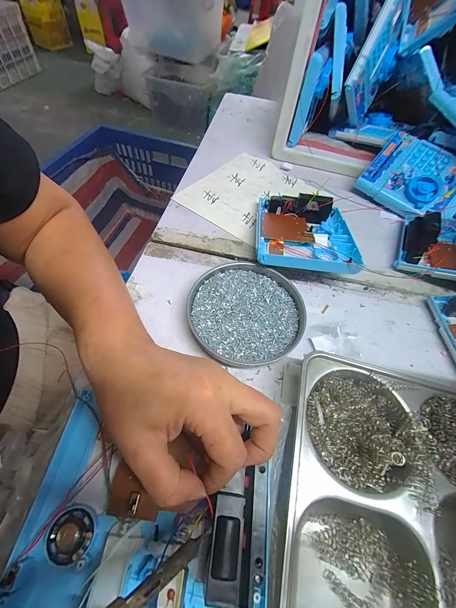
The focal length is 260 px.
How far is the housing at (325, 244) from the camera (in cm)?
37.0
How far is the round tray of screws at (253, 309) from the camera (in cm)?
31.1
